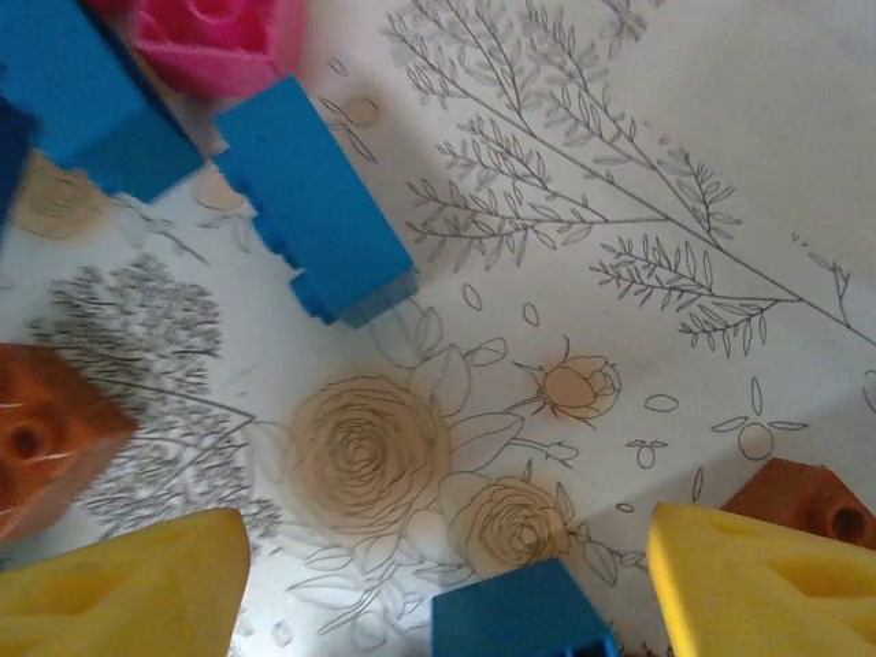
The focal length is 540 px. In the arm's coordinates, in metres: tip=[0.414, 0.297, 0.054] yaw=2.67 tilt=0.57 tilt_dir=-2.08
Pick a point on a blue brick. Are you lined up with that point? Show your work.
Blue brick: at (520, 612)
Where the gripper would land: (442, 494)
Offset right in the image ≈ 0.015 m
Offset up in the image ≈ -0.019 m
Image right, in the arm's axes = (cos(yaw), sin(yaw)) = (cos(2.67), sin(2.67)) = (-0.891, 0.454)
Image up, in the arm's axes = (-sin(yaw), cos(yaw)) = (-0.454, -0.891)
Move = offset right · image right + offset up · image up = 0.015 · (-0.891, 0.454) + (-0.019) · (-0.454, -0.891) = (-0.005, 0.024) m
New position = tip + move = (0.414, 0.297) + (-0.005, 0.024) = (0.409, 0.321) m
Distance to move = √((-0.005)² + 0.024²) = 0.025 m
Lined up (within 0.02 m)? 0.025 ≥ 0.02, so no
